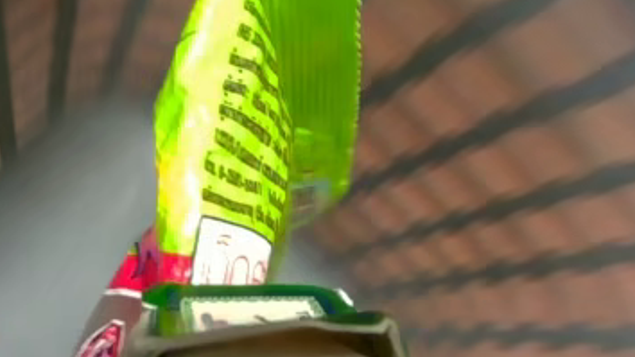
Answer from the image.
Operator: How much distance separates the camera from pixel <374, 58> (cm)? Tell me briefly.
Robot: Its depth is about 22.3cm.
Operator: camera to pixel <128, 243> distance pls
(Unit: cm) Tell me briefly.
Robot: It's roughly 28.7cm from the lens.
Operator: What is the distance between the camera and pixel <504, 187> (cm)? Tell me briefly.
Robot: Depth: 22.7cm.
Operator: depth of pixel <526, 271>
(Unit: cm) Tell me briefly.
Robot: About 23.5cm from the camera.
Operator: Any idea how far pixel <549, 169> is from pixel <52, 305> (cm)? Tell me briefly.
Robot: The distance is about 22.2cm.
